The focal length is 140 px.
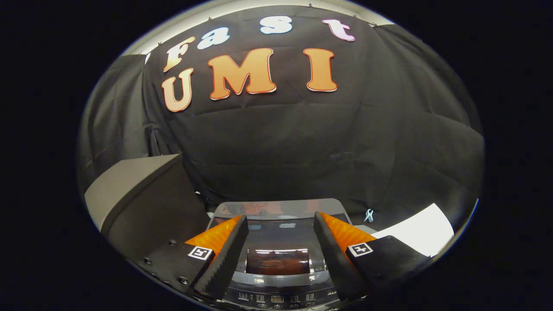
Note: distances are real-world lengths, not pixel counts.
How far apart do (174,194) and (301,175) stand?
29.02 inches

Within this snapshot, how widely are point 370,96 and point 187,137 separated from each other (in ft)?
4.099

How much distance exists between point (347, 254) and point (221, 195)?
1.244 meters

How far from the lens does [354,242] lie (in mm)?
81

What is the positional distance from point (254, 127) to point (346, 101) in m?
0.547

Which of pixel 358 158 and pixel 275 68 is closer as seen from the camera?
pixel 275 68

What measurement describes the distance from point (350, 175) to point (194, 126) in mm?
1116

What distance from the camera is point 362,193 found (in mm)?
918

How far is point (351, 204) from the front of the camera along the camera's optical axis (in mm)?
989

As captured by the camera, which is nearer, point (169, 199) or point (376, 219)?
point (169, 199)

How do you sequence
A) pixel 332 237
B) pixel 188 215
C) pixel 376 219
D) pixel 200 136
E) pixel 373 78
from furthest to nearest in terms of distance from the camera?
1. pixel 376 219
2. pixel 200 136
3. pixel 373 78
4. pixel 188 215
5. pixel 332 237

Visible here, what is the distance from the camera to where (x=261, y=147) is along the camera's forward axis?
2.678ft

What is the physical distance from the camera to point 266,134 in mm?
777

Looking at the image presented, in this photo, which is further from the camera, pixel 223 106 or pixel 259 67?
pixel 223 106

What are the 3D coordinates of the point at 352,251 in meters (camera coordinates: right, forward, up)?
(0.047, 0.064, -0.067)

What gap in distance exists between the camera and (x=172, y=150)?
937mm

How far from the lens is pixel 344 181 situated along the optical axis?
0.894 metres

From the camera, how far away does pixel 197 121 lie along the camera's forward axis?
30.44 inches

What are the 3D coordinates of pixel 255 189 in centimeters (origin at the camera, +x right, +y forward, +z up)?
(-17.7, 99.3, -23.6)

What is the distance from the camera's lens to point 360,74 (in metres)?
0.573

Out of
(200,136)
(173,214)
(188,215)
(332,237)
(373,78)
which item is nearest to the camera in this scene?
(332,237)

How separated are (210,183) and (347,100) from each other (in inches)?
48.02

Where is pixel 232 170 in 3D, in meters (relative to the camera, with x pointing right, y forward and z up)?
(-0.333, 0.943, -0.076)
